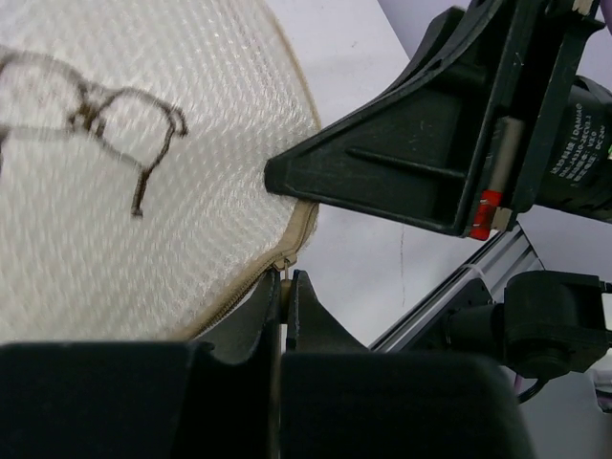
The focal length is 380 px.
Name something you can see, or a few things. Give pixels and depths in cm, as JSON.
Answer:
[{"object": "sheer lid", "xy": [116, 220], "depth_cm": 11.2}]

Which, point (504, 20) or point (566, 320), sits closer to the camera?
point (504, 20)

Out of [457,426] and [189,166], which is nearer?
[457,426]

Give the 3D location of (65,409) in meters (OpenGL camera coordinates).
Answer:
(-0.020, -0.015, -0.030)

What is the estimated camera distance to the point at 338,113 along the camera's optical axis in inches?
17.85

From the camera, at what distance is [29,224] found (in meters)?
0.100

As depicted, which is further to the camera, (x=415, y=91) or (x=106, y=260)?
(x=415, y=91)

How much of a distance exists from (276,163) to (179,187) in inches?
1.52

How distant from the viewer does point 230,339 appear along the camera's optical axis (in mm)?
80

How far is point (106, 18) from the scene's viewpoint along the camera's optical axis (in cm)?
11.6

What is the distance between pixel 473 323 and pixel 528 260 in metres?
0.290

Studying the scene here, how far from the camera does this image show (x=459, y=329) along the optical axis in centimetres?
39.4

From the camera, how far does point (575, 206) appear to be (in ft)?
0.576

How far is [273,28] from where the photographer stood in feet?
0.459

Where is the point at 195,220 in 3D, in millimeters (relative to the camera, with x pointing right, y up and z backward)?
(-36, 4, -125)

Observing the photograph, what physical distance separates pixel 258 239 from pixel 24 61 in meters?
0.086

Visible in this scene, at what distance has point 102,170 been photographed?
110 mm

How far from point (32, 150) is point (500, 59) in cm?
16.0
